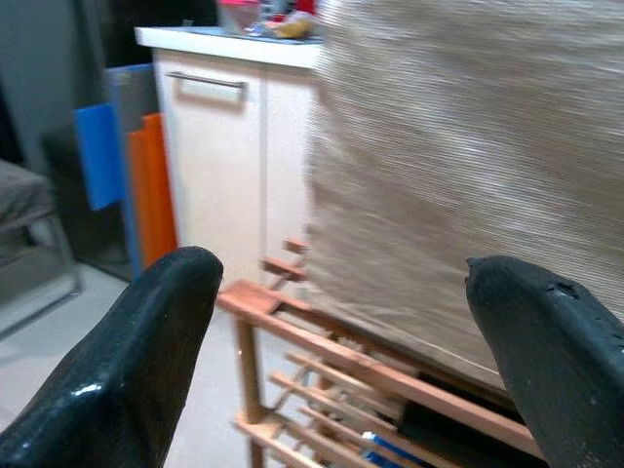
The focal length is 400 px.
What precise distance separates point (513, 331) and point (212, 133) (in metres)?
0.924

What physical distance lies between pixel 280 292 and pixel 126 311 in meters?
0.306

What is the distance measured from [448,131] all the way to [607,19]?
0.075 metres

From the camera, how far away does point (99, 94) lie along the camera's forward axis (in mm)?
953

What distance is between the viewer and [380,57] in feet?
0.703

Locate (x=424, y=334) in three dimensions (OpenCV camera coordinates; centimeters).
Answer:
(7.6, 7.1, 26.8)

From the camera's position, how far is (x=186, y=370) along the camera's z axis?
3.41 inches

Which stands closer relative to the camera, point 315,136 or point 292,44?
point 315,136

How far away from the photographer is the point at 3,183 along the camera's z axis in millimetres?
1019

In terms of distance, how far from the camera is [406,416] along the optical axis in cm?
43.5

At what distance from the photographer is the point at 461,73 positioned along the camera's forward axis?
195 millimetres

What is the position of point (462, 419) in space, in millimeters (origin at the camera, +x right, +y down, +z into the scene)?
(104, 132, 273)

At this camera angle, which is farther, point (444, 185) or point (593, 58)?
point (444, 185)

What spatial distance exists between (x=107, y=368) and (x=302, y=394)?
0.483 metres

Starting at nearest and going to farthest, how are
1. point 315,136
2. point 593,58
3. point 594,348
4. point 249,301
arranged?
point 594,348
point 593,58
point 315,136
point 249,301

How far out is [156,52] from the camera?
2.986 feet

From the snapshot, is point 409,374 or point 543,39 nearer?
point 543,39

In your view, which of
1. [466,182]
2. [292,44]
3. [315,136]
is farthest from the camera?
[292,44]

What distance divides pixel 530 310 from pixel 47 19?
121.5 cm

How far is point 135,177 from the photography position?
1.009 metres

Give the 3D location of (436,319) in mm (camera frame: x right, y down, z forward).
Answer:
(81, 59, 258)

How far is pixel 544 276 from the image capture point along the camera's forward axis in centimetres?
7.9

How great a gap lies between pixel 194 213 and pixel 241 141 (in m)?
0.284
